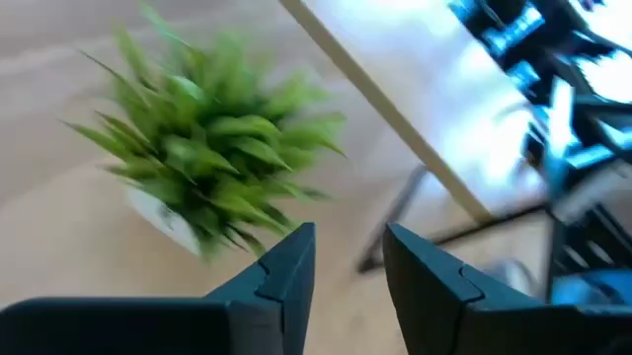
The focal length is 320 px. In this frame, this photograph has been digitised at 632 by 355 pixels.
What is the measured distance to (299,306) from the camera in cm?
7.5

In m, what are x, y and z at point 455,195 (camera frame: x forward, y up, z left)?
(0.205, -0.010, -0.088)

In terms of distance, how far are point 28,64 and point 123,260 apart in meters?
0.164

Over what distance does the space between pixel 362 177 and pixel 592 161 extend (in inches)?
21.32

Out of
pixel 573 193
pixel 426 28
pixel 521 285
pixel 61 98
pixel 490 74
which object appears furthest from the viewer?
pixel 573 193

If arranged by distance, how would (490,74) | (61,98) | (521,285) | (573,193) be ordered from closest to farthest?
(61,98)
(490,74)
(521,285)
(573,193)

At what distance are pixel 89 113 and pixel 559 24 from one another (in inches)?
42.19

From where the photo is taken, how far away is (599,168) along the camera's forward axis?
60.4cm

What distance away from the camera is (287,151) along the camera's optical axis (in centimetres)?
20.6

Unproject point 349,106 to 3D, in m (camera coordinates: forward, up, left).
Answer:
(0.410, 0.095, -0.039)

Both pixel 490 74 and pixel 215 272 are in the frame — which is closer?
pixel 215 272

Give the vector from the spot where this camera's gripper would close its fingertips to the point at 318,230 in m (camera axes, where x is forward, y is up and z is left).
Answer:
(0.197, -0.028, 0.011)

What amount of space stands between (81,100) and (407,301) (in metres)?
0.276

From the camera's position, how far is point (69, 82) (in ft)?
0.798

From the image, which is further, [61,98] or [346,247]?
[346,247]

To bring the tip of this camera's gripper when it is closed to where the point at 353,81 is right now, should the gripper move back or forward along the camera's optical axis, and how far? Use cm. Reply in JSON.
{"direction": "forward", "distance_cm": 8.9}

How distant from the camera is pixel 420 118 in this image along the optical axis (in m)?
0.209

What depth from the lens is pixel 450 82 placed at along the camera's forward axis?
0.260 m

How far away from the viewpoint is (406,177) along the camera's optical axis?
41.2 cm

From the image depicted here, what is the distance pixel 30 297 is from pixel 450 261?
0.229 metres

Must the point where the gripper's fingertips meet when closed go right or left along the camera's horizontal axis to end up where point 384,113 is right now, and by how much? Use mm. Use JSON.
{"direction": "right", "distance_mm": 31}

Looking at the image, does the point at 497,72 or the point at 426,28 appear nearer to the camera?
the point at 426,28

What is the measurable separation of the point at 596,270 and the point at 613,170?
0.256 metres

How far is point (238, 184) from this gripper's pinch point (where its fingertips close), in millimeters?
105

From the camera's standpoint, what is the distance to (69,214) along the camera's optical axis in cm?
20.9

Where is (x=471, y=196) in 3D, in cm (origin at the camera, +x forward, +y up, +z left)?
(20.3, -1.0, -9.7)

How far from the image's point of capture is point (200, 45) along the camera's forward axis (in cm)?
32.6
